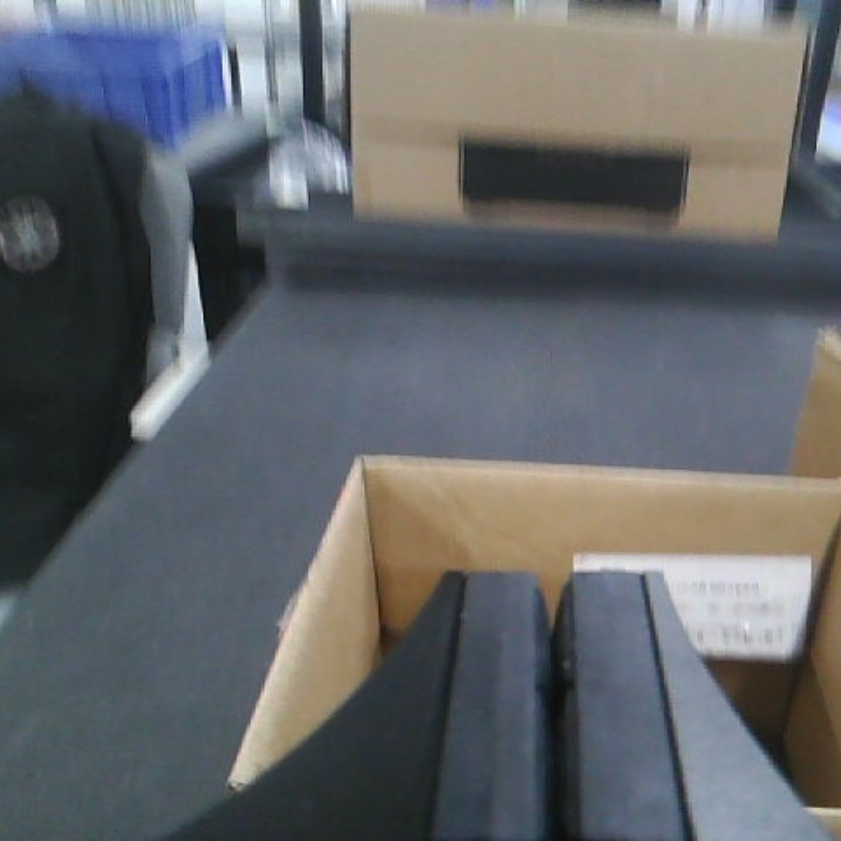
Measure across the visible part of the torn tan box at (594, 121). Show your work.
True size ≈ 46.0 cm
Endpoints: (351, 108), (791, 133)
Apparent size = √((791 - 351)² + (133 - 108)²) = 441 px
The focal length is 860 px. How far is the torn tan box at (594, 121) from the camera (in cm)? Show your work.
Distance = focal length · true size / apparent size = 860 · 46.0 / 441 = 89.7 cm
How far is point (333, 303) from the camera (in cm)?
88.9
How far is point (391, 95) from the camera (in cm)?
89.8
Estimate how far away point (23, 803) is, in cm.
37.5
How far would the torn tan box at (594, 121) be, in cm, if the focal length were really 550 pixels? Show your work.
Distance = focal length · true size / apparent size = 550 · 46.0 / 441 = 57.4 cm
